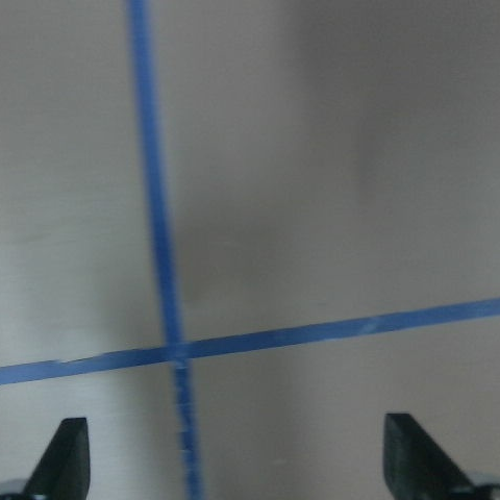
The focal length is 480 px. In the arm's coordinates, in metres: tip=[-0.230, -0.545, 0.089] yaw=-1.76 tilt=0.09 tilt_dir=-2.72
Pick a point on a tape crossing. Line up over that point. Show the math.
Tape crossing: pixel (174, 351)
Where the gripper would land: (209, 327)
Gap right in the picture: about -0.018 m
Gap up in the picture: about -0.013 m
Picture right, in the arm's axes = (cos(yaw), sin(yaw)) = (cos(-1.76), sin(-1.76)) = (-0.188, -0.982)
Picture up, in the arm's axes = (-sin(yaw), cos(yaw)) = (0.982, -0.188)
Move = gap right * picture right + gap up * picture up = -0.018 * (-0.188, -0.982) + (-0.013) * (0.982, -0.188) = (-0.009, 0.020) m
Target = tip + move = (-0.230, -0.545) + (-0.009, 0.020) = (-0.239, -0.525) m
Distance to move = sqrt((-0.009)^2 + 0.020^2) = 0.022 m
Lined up to begin with (within 0.02 m)? 0.022 >= 0.02, so no
